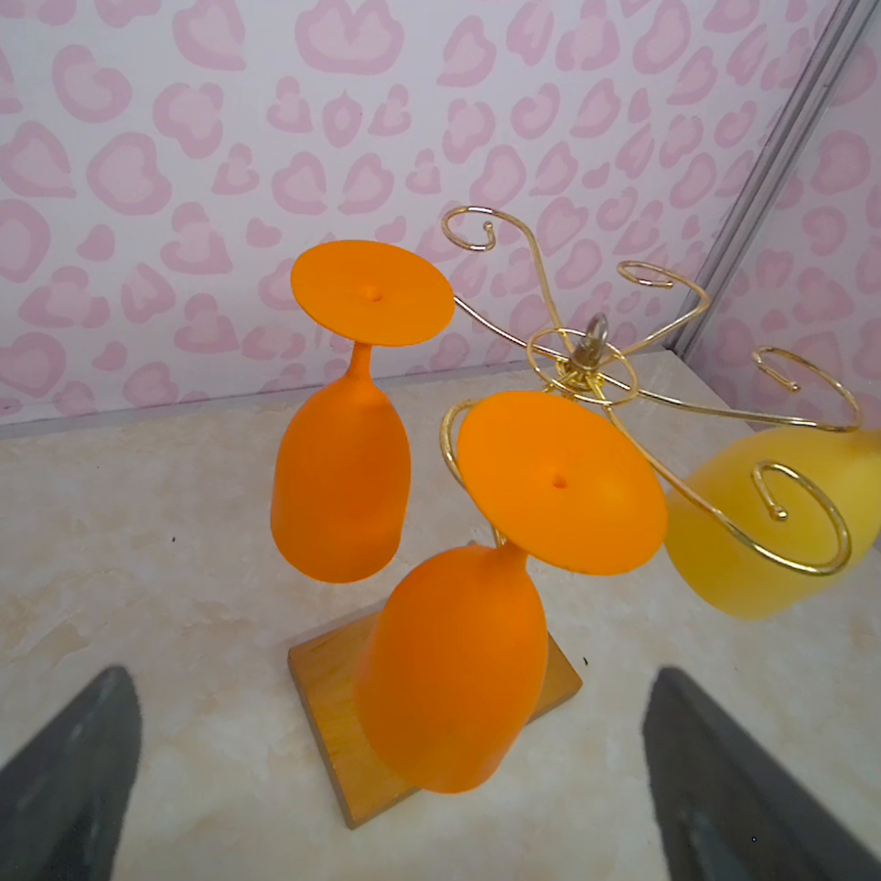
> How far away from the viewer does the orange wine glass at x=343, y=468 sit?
around 33.1 cm
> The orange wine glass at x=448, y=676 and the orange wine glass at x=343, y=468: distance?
around 11.1 cm
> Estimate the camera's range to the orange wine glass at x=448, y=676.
around 26.0 cm
